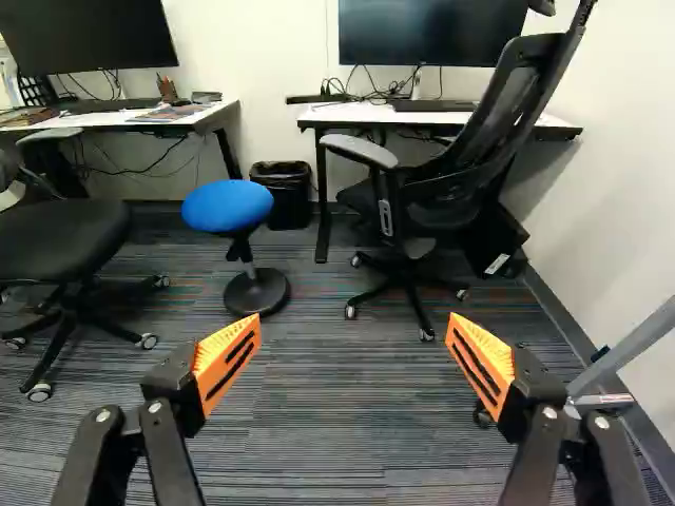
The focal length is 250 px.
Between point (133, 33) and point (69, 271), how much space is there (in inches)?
46.74

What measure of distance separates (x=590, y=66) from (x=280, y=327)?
5.809 ft

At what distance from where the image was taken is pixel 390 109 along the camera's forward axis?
1234 mm

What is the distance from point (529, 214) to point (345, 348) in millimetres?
1249

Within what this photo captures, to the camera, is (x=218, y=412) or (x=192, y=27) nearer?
(x=218, y=412)

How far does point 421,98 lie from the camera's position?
1422 millimetres

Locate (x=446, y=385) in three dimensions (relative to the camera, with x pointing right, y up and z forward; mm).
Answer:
(392, -477, 980)

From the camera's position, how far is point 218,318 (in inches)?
47.65

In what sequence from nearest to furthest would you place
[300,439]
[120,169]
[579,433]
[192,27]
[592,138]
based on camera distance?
1. [579,433]
2. [300,439]
3. [592,138]
4. [192,27]
5. [120,169]

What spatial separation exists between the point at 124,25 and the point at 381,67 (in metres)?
1.238

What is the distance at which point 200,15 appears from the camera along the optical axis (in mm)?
1250

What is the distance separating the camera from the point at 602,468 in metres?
0.081

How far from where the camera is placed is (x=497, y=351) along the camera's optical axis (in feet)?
0.442

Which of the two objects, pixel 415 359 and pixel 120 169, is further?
pixel 120 169

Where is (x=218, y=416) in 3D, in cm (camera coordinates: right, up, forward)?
(-45.7, -54.7, 88.6)

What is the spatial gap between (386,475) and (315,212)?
5.284 ft

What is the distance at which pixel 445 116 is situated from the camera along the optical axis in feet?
3.708

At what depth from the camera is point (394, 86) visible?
4.521ft

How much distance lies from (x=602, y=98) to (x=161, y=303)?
218.1 cm

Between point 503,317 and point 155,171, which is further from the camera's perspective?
point 155,171

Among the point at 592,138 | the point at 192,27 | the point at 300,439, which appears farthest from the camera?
the point at 192,27

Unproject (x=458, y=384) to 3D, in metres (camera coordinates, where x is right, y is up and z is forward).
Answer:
(0.439, -0.475, 0.984)

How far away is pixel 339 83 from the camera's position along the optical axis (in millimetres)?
1407
